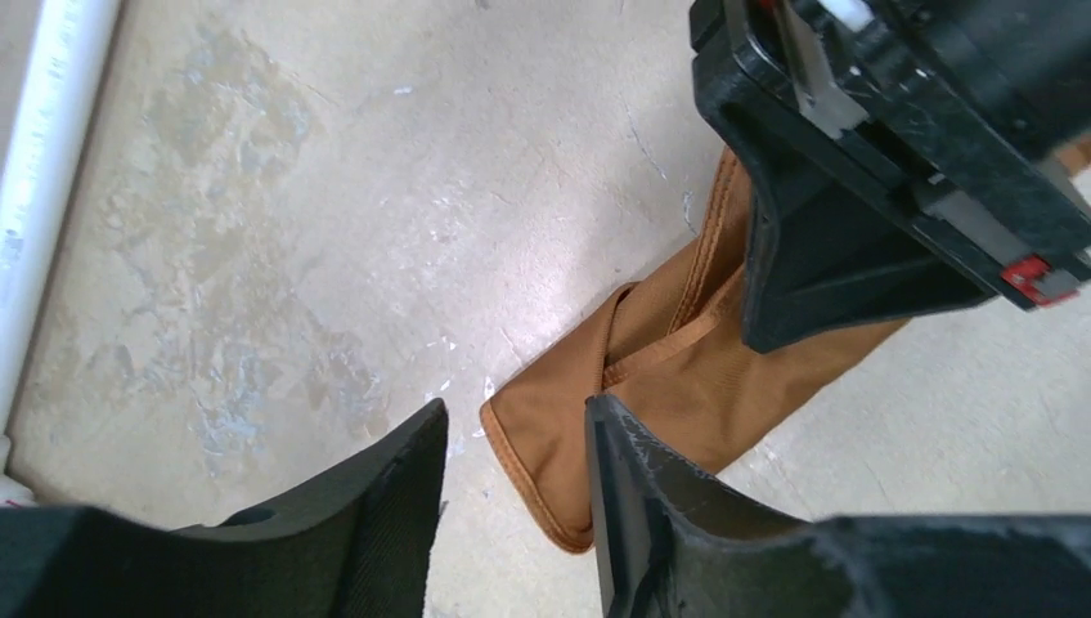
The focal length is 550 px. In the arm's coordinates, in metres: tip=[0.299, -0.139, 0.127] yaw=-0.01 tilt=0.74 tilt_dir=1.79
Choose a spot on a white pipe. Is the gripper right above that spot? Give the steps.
White pipe: pixel (73, 32)
Where the gripper would land: (579, 348)
Error right in the picture ≈ -0.242 m
Error up in the picture ≈ 0.144 m
Picture right, in the arm's axes = (cos(yaw), sin(yaw)) = (cos(-0.01), sin(-0.01)) = (1.000, -0.010)
Picture up, in the arm's axes = (-sin(yaw), cos(yaw)) = (0.010, 1.000)
Move = error right * picture right + error up * picture up = -0.242 * (1.000, -0.010) + 0.144 * (0.010, 1.000) = (-0.241, 0.146) m
Goal = tip + move = (0.299, -0.139) + (-0.241, 0.146) = (0.058, 0.007) m
Distance to move = sqrt((-0.241)^2 + 0.146^2) = 0.282 m
Lined up (within 0.02 m)? 0.282 >= 0.02, so no
